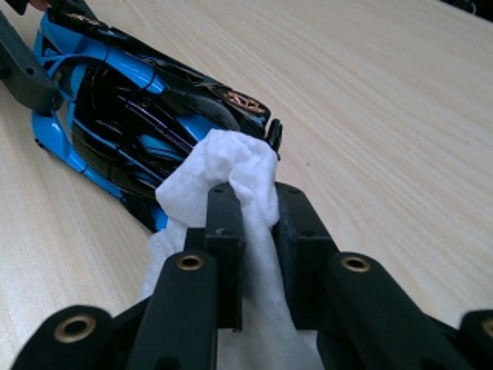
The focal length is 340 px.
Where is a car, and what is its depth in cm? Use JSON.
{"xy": [139, 105], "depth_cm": 15.3}
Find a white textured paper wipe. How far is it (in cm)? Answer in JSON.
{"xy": [233, 158], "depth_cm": 9.2}
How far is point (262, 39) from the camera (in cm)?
28.9
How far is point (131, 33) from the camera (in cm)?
27.6
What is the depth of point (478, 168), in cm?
20.3
